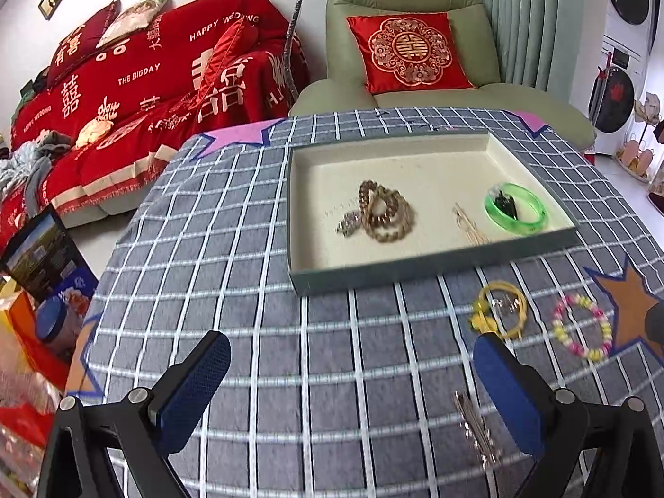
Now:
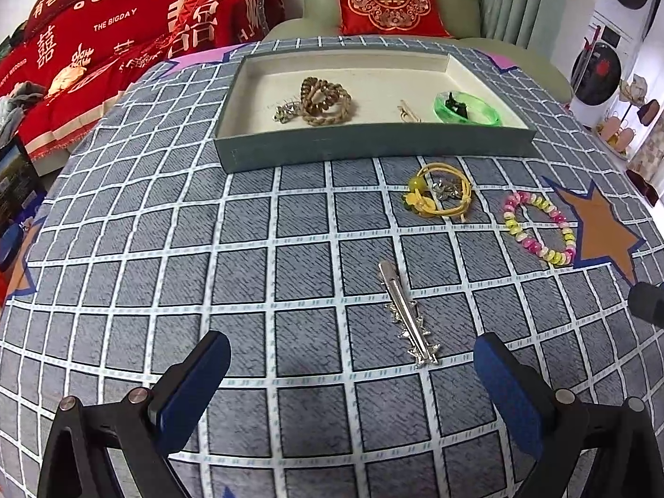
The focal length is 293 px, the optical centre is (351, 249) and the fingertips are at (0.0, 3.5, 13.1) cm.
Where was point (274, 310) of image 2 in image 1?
[369, 436]
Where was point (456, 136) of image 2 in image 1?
[511, 248]
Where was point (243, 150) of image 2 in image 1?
[317, 281]
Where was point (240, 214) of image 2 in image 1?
[323, 346]
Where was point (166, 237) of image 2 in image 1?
[250, 365]
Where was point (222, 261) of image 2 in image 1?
[314, 393]
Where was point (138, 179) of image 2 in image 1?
[203, 293]
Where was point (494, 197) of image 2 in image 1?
[545, 304]
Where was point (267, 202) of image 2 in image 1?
[348, 334]
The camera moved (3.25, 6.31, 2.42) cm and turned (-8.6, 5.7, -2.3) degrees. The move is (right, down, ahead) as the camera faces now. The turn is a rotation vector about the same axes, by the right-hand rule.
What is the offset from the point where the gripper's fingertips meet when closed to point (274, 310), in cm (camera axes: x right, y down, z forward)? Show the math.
Same point in image 1: (369, 436)
Lens distortion: too large to triangulate
Estimated depth ≈ 15.6 cm
Right of the camera ≈ -4.2 cm
Down from the camera ≈ 3.4 cm
Offset = (right, down, depth) - fingertips = (-4.2, 3.4, 15.6) - (0.0, 3.5, 13.1) = (-4.2, -0.1, 2.5) cm
Would the fingertips close on that exact spot? no
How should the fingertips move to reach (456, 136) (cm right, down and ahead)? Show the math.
Same point in image 1: (511, 248)
Lens distortion: too large to triangulate
Estimated depth ≈ 22.1 cm
Right of the camera ≈ 8.8 cm
Down from the camera ≈ -9.5 cm
Offset = (right, down, depth) - fingertips = (8.8, -9.5, 22.1) - (0.0, 3.5, 13.1) = (8.8, -13.0, 9.0) cm
Would the fingertips close on that exact spot? no
